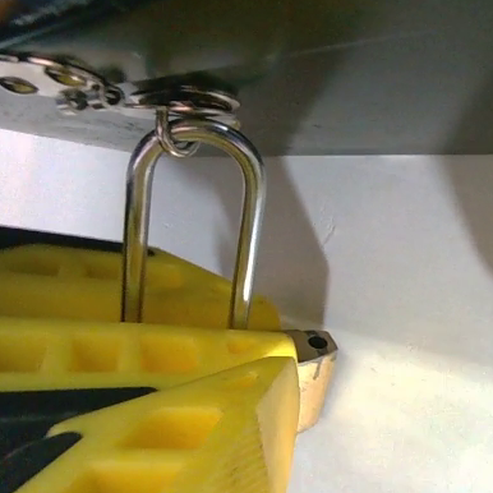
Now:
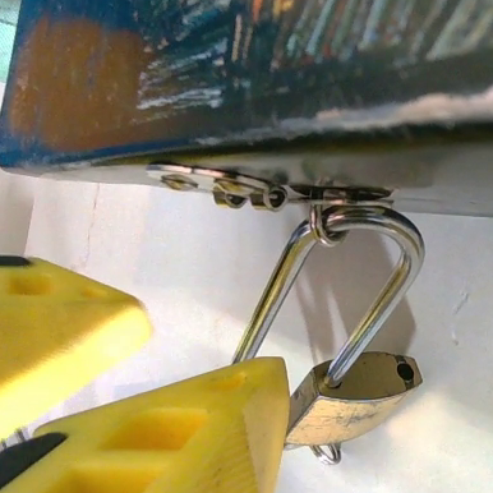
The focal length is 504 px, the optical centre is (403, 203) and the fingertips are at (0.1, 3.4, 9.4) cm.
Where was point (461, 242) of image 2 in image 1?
[326, 180]
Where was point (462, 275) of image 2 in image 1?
[331, 212]
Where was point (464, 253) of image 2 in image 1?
[330, 191]
